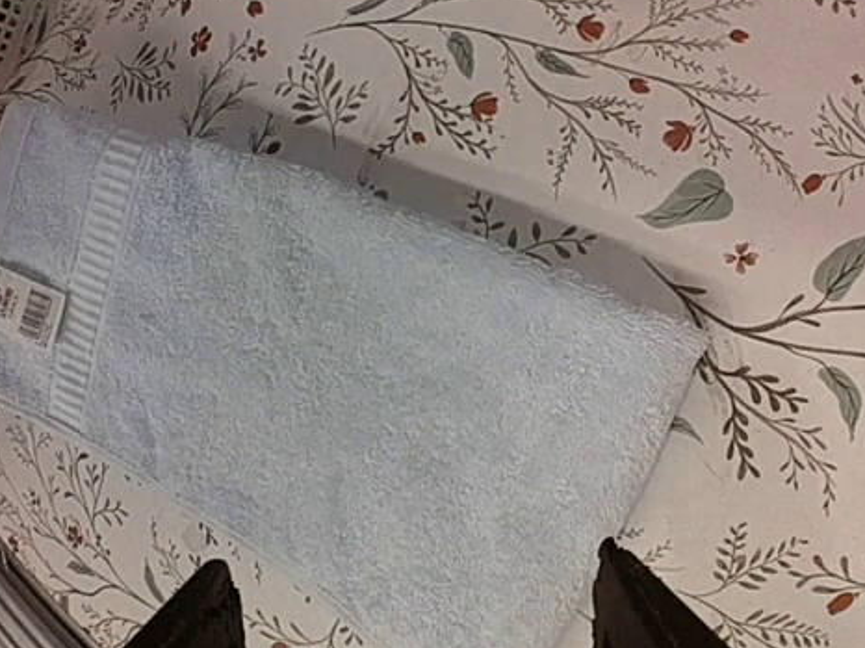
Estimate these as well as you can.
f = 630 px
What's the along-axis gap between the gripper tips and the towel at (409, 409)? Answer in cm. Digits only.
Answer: 12.6
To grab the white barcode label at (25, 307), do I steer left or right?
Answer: left
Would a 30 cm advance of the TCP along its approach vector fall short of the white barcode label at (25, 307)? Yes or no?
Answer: No.
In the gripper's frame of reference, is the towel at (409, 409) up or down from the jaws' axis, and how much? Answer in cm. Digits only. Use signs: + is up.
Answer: -6.1
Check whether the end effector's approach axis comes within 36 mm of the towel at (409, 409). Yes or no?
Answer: No.
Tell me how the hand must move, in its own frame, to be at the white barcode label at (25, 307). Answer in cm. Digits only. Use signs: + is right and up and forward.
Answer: [-19.4, -5.0, 18.1]
